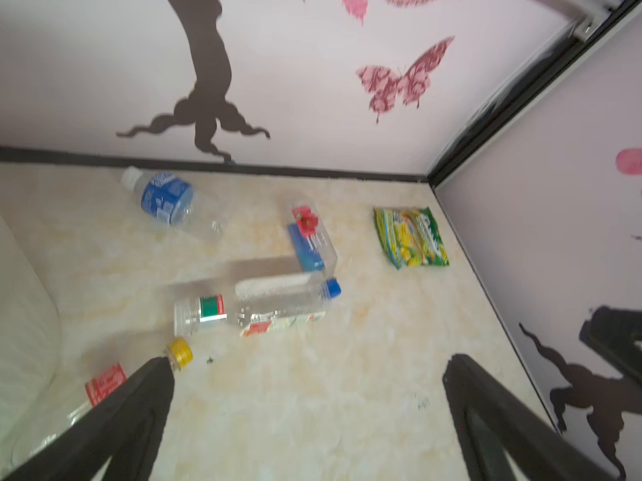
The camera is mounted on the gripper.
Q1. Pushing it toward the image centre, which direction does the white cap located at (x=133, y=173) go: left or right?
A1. right

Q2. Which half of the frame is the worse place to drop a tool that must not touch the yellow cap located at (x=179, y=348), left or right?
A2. left

